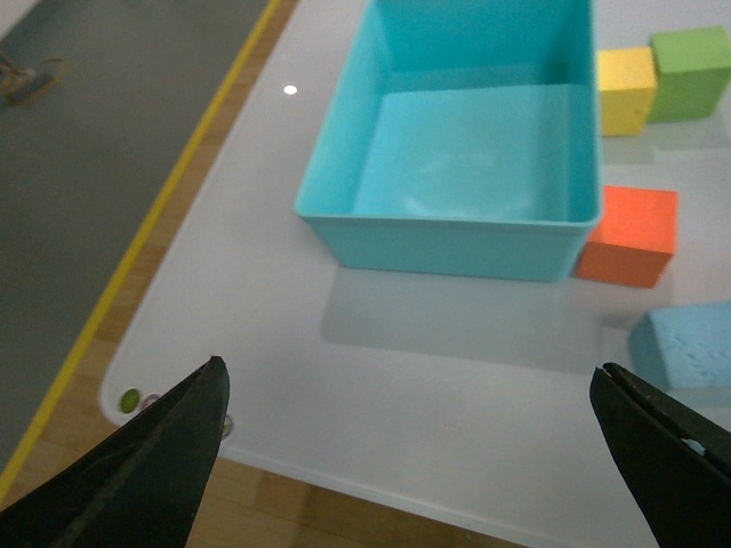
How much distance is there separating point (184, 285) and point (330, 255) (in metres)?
0.173

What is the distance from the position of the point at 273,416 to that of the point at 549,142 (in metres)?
0.393

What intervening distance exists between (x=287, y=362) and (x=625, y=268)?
0.305 m

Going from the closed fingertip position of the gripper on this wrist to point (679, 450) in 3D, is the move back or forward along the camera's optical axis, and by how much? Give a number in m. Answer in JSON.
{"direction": "back", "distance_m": 0.026}

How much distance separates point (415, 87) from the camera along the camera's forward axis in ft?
1.886

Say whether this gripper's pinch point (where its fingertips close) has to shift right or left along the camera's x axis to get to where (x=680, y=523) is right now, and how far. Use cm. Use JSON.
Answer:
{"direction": "right", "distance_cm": 4.5}

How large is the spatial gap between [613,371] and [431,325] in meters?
0.323

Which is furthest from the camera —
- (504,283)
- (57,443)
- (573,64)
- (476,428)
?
(57,443)

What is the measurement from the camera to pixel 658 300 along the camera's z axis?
0.377m

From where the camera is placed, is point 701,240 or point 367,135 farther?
point 367,135

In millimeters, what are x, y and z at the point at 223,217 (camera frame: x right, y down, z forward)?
(-172, -76, 551)

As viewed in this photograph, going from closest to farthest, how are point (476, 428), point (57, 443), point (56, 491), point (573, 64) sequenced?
1. point (56, 491)
2. point (476, 428)
3. point (573, 64)
4. point (57, 443)

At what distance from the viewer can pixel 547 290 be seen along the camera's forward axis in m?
0.406

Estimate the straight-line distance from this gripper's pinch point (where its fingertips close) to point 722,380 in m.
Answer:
0.286

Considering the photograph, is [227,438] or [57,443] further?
[57,443]

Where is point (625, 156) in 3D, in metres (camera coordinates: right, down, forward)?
(0.260, -0.123, 0.452)

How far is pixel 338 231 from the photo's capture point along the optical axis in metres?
0.396

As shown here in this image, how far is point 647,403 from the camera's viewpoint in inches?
3.29

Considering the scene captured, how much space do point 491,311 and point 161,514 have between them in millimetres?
366

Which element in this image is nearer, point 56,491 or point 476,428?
point 56,491

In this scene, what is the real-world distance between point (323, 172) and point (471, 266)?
0.161 metres

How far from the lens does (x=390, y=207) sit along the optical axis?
0.491 m

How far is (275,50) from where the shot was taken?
0.712 meters

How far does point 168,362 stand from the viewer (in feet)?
1.524

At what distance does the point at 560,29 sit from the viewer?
19.53 inches

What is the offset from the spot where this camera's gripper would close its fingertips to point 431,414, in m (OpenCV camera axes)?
(0.046, 0.090, 0.275)

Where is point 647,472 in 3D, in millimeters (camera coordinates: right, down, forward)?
(52, 36, 84)
